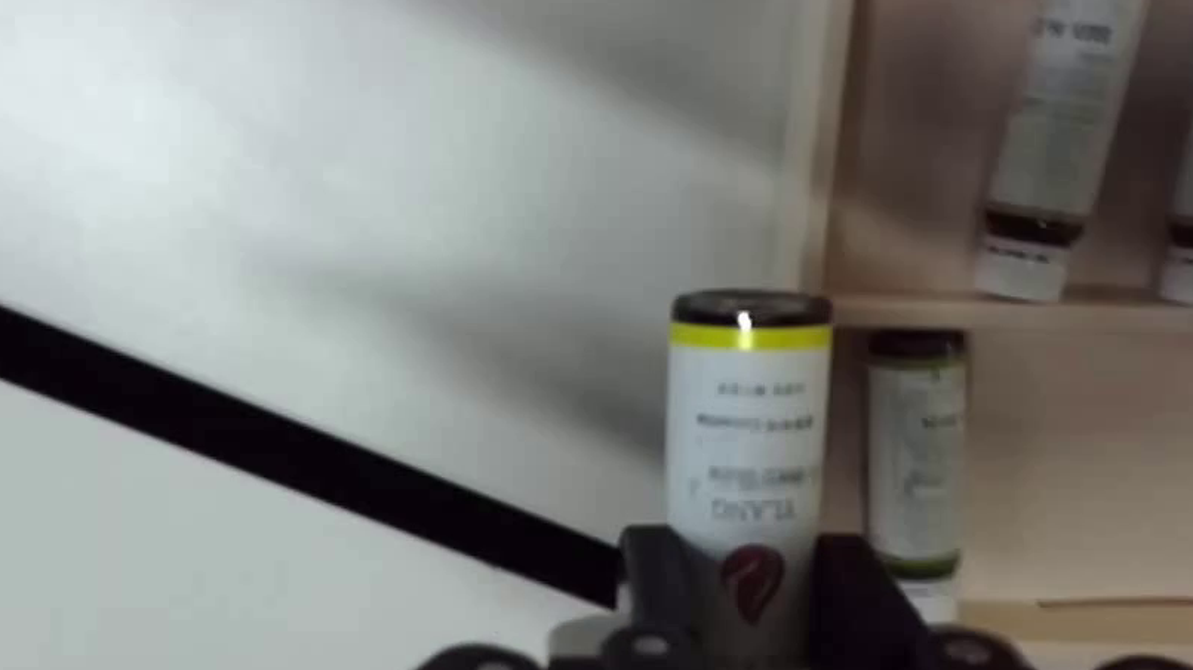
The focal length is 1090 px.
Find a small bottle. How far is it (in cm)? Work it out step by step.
Pixel: (747, 432)
Endpoints: (667, 501), (820, 510)
Apparent span = √((820 - 667)² + (510 - 501)²) = 153 px
Actual span ≈ 2.3 cm
Depth = focal length · actual span / apparent span = 1090 · 2.3 / 153 = 16.4 cm
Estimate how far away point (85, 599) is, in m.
0.301
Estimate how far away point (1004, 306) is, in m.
0.273
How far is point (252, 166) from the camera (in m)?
0.269
